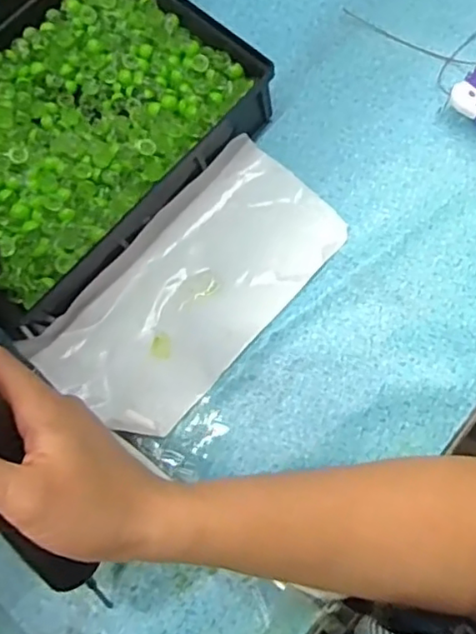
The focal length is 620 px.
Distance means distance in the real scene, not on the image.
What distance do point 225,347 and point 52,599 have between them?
0.602 ft

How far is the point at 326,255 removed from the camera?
0.43 m

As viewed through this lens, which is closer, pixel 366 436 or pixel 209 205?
pixel 366 436

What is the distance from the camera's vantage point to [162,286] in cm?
44.6

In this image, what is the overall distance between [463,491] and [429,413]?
0.245ft

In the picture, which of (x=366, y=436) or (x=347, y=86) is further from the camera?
(x=347, y=86)

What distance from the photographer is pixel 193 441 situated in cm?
41.9

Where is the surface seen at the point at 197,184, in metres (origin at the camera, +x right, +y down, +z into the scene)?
(-0.028, -0.097, 0.442)

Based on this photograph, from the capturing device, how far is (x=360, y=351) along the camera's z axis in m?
0.42

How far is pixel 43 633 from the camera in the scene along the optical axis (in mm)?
413

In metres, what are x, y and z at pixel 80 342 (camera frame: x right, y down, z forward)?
(-0.105, 0.015, 0.439)

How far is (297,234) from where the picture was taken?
0.44 m

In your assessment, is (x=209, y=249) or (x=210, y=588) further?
(x=209, y=249)

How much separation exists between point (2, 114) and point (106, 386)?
0.22 meters

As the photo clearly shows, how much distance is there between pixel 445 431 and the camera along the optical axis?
15.66 inches

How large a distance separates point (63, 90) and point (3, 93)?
4.3cm

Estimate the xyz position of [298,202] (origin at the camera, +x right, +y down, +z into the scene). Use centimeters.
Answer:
(4.5, -8.6, 44.3)

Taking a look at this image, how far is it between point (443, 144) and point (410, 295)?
0.394 feet

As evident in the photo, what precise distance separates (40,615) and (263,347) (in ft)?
0.69

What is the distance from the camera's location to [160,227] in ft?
1.45

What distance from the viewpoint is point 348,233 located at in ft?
1.42
